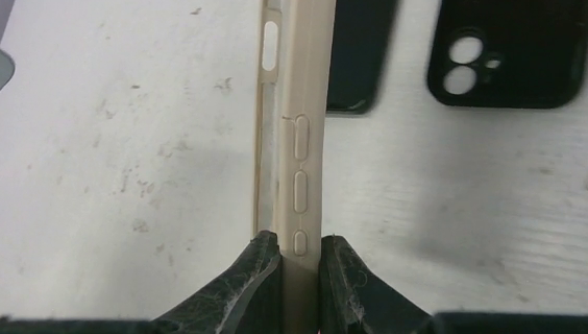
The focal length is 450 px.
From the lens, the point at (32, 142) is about 0.54 m away.
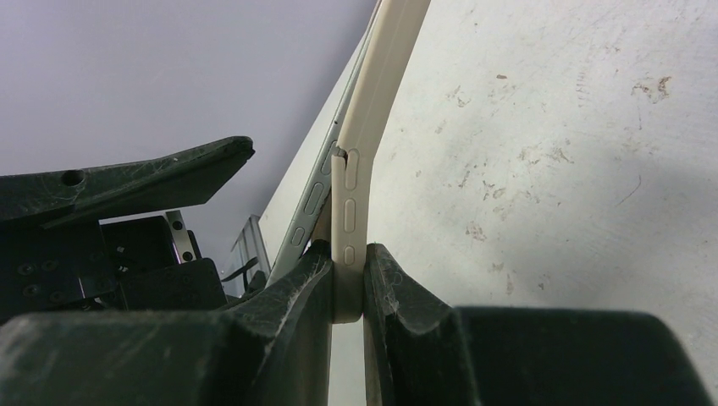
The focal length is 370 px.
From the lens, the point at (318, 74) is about 0.68 m away.
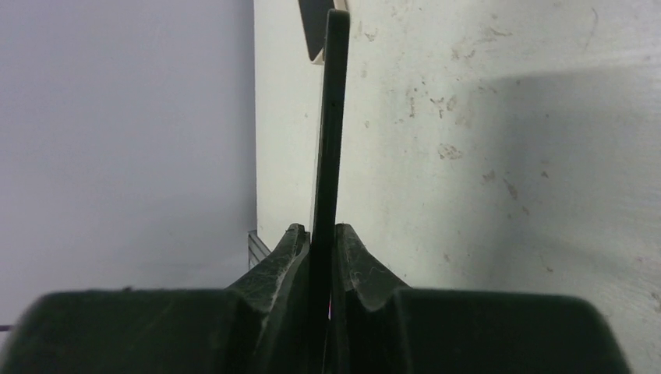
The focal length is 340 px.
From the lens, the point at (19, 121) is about 0.51 m away.
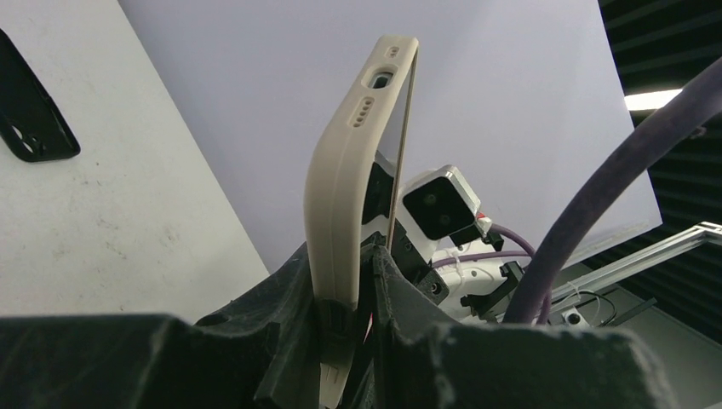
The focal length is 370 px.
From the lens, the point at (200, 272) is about 0.55 m away.
